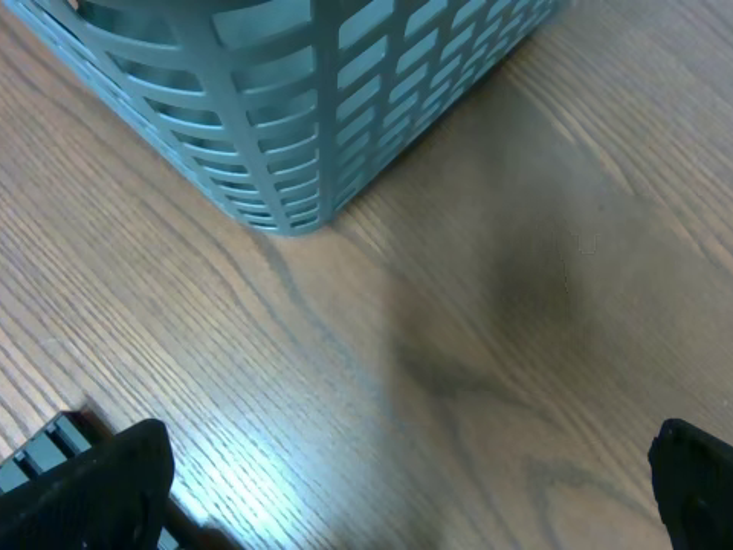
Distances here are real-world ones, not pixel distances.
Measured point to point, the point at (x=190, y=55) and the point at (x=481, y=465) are 28.4 cm apart.
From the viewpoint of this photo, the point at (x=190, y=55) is 13.5 cm away.
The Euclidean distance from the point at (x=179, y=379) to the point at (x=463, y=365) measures 18.5 cm.
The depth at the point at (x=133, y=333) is 33.4 cm.
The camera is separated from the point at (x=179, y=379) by 32.7 cm.
